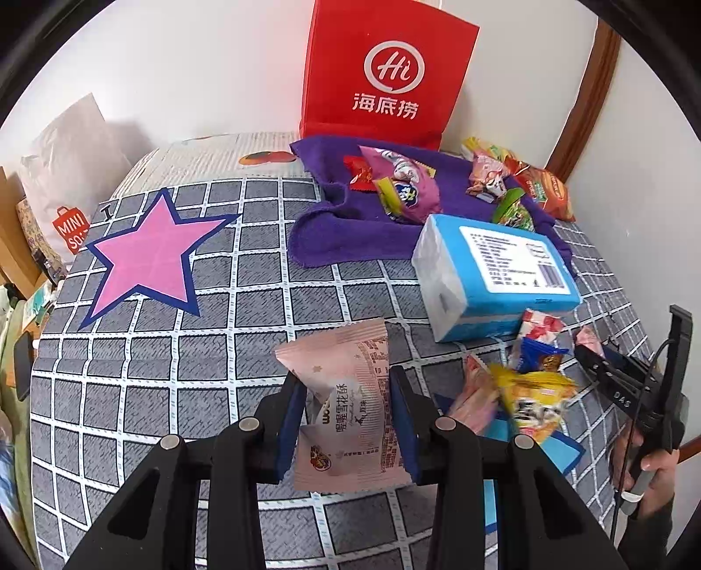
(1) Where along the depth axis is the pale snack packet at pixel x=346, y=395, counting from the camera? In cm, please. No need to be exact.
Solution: Approximately 10 centimetres.
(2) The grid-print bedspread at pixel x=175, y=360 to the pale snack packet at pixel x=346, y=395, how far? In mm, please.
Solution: 131 millimetres
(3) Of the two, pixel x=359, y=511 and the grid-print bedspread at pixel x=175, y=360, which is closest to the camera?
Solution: Pixel x=359, y=511 is closer to the camera.
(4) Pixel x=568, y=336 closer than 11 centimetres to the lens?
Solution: nope
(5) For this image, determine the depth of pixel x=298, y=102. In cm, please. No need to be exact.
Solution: Maybe 37 centimetres.
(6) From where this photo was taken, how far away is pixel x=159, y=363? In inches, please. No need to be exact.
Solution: The camera is 6 inches from pixel x=159, y=363.
